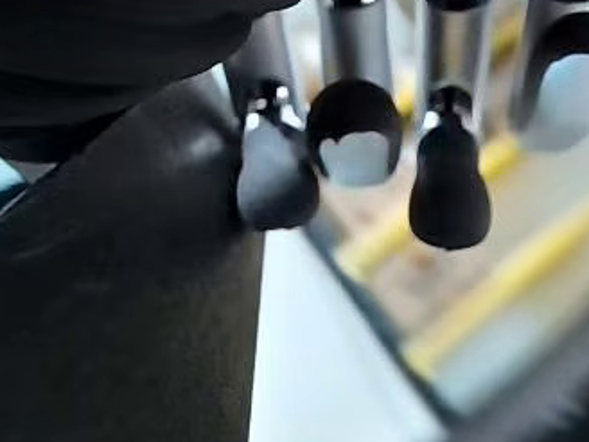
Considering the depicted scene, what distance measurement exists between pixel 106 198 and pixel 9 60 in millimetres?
27

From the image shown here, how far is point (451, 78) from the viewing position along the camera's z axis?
122 millimetres

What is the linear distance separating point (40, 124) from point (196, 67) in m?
0.021

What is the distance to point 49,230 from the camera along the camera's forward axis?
75 millimetres

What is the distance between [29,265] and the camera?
70 millimetres

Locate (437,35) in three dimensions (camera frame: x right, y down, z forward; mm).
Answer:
(32, -41, 115)

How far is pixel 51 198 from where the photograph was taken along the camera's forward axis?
0.077 m

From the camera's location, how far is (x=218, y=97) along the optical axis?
0.125m

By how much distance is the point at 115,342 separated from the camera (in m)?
0.077

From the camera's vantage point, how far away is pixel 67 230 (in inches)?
3.04

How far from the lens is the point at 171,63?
0.230 ft

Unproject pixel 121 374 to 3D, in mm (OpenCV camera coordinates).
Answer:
(-22, 19, 76)

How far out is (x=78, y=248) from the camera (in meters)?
0.078

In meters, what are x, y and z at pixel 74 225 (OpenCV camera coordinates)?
(-0.029, 0.000, 0.079)
